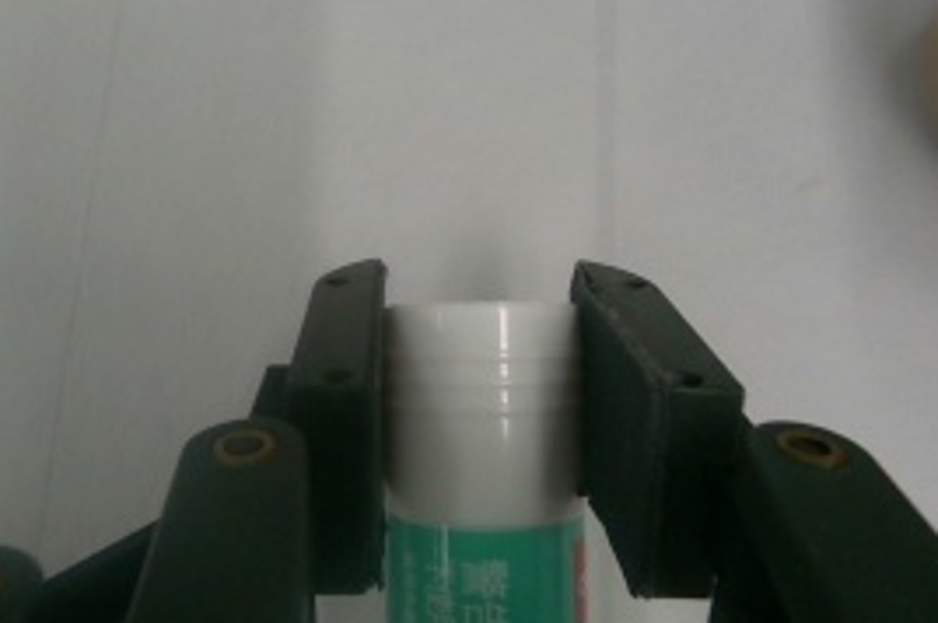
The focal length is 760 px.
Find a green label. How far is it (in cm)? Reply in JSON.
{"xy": [488, 600], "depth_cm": 8.6}
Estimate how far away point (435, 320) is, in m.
0.09
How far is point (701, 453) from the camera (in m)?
0.07
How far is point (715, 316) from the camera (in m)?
0.14
